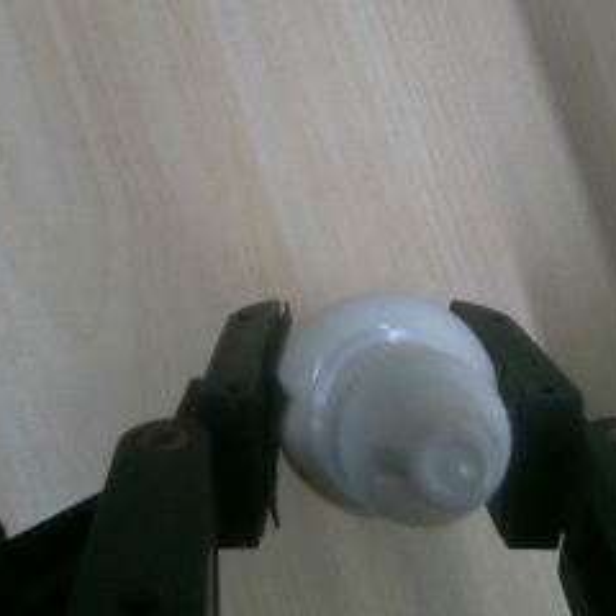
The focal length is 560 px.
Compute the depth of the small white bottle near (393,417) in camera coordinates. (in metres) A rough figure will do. About 0.07 metres from the camera.
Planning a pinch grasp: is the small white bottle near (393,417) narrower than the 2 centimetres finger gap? no
